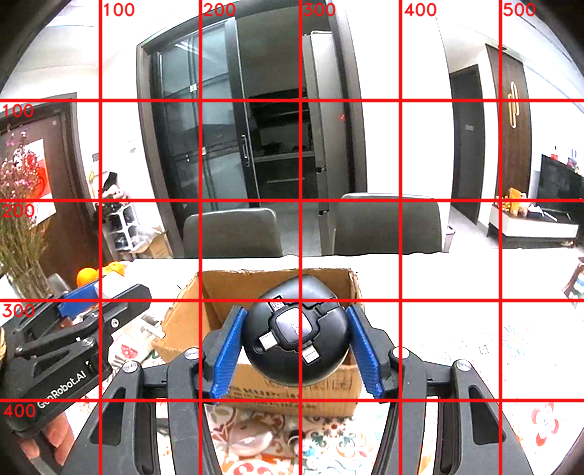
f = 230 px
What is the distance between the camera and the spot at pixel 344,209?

73.9cm.

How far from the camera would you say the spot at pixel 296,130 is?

297.8cm.

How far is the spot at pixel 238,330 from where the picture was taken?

9.9cm.

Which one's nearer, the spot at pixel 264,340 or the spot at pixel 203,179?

The spot at pixel 264,340.

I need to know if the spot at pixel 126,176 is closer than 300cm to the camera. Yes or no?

Yes.

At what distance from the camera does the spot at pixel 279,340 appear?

9.4cm.

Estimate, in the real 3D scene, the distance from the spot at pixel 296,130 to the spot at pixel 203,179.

204.2cm.

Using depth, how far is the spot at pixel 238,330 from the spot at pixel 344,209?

69.3cm.

